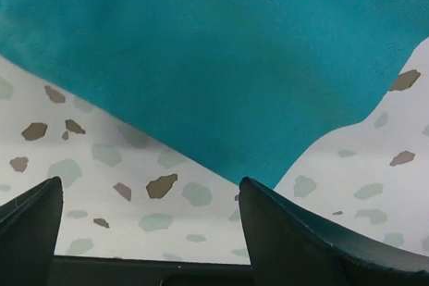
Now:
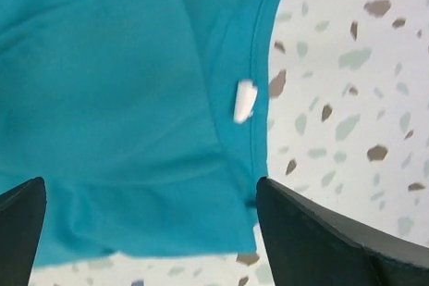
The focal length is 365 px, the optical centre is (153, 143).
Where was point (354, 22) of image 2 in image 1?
out of view
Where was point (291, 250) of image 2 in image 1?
on the gripper
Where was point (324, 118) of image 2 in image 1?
out of view
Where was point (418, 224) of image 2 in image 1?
out of view
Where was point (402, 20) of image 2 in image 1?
out of view
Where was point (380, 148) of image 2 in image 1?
out of view
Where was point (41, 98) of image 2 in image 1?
out of view
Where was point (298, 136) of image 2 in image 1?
out of view
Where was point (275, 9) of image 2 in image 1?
out of view
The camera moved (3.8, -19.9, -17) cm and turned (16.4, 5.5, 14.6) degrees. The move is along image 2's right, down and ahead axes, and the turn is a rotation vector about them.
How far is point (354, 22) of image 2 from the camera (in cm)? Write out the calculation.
In image 1: out of view, so can't triangulate
Estimated depth ≈ 25.5 cm
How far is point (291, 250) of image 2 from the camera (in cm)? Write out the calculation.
In image 1: it moves with the camera, so can't triangulate
Estimated depth ≈ 11.1 cm
